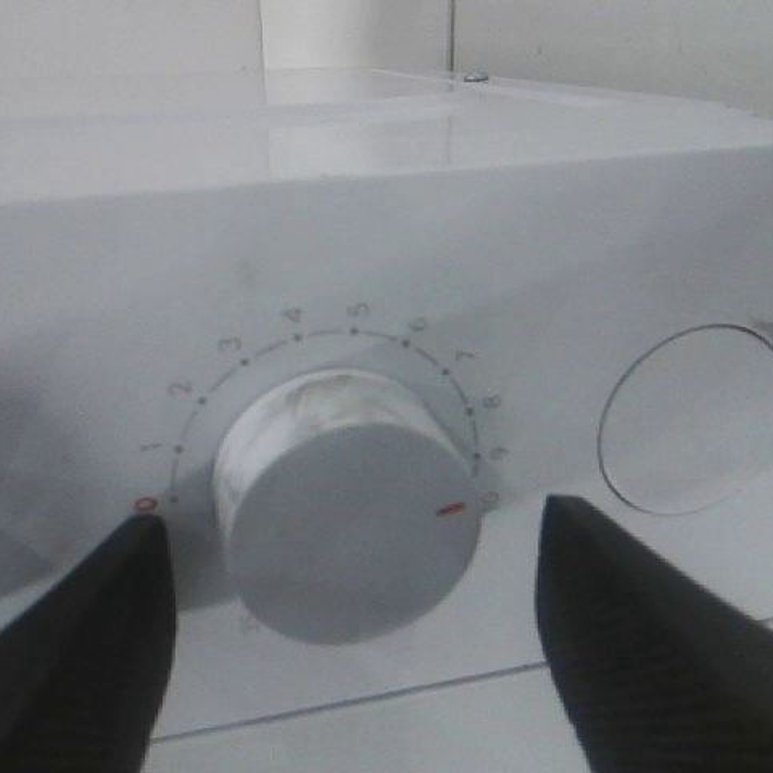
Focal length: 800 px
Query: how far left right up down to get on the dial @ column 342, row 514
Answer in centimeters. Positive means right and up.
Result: (0.1, 1.3)
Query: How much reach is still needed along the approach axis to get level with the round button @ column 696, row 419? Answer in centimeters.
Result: 1.9
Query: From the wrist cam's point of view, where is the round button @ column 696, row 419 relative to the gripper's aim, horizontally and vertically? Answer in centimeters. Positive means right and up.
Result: (6.0, 1.5)
